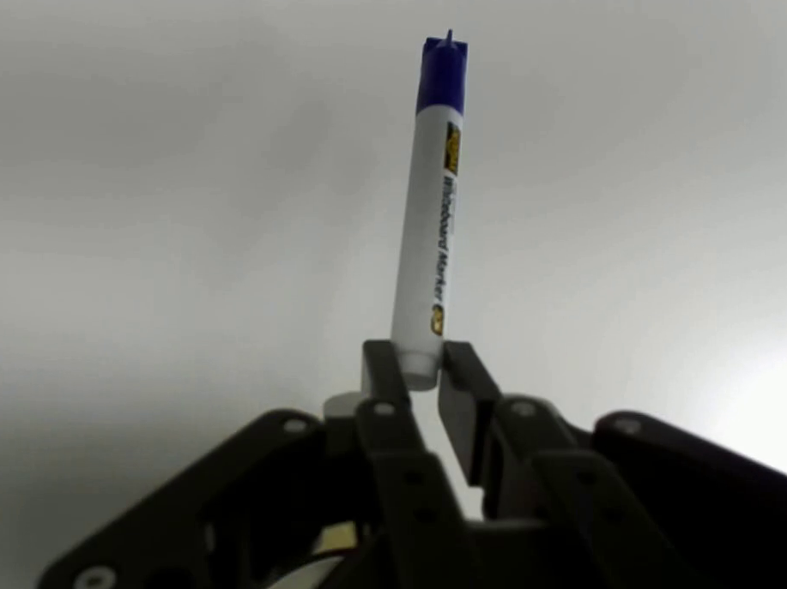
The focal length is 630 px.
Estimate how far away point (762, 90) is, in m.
0.358
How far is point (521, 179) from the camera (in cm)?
31.9
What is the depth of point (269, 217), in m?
0.284
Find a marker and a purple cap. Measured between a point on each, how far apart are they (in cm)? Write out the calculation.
Marker: pixel (427, 231), depth ≈ 17.4 cm
Purple cap: pixel (441, 77), depth ≈ 19.3 cm
Difference in the image plane ≈ 5.0 cm
Depth difference = 19.3 - 17.4 = 1.9 cm
Straight-line distance = √(difference in the image plane² + depth difference²) = √(5.0² + 1.9²) = 5.3 cm
